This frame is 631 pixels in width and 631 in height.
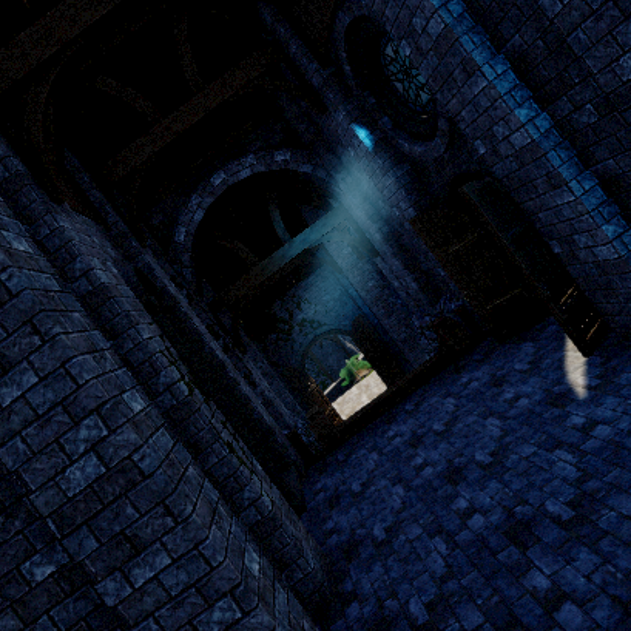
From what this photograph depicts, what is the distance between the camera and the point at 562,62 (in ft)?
15.8

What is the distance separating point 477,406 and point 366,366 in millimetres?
22320

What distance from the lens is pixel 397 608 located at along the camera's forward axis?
15.2 feet

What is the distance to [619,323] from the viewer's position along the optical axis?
627 cm

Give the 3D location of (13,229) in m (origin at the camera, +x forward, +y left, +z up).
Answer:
(3.56, 2.35, 0.67)

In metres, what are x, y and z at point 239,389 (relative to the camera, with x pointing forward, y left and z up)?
(8.89, 1.42, -1.35)

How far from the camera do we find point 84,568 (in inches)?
124

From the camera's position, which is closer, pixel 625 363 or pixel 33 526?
pixel 33 526

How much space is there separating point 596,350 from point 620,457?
2328 mm

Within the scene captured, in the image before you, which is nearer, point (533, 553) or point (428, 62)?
point (533, 553)

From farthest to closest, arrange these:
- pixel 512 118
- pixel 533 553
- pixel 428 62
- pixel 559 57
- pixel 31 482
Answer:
pixel 428 62 > pixel 512 118 > pixel 559 57 > pixel 533 553 > pixel 31 482

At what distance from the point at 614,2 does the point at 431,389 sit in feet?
21.3

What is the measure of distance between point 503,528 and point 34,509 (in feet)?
13.2

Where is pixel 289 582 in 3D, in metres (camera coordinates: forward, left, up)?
(5.16, 0.30, -2.77)

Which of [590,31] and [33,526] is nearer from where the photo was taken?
[33,526]

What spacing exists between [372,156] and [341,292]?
12.7 meters

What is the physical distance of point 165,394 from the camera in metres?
5.02

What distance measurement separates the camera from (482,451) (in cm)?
622

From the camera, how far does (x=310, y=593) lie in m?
5.19

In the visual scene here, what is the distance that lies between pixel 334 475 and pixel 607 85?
6.44 metres

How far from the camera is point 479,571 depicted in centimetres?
447

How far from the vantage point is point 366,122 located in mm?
9072

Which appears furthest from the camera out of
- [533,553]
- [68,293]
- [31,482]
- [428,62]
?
[428,62]
